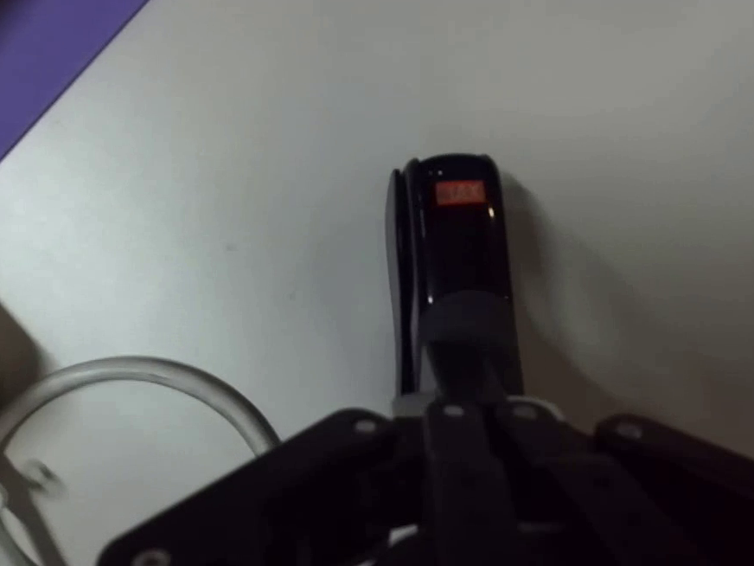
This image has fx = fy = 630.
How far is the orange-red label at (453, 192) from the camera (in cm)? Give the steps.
Actual span ≈ 1.5 cm
Opposite edges: (436, 194), (485, 191)
Span in pixels = √((485 - 436)² + (194 - 191)²) = 49 px
Distance = focal length × actual span / span in pixels = 630 × 1.5 / 49 = 19.3 cm
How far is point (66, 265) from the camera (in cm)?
24.1
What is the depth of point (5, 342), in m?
0.243
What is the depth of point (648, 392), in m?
0.247
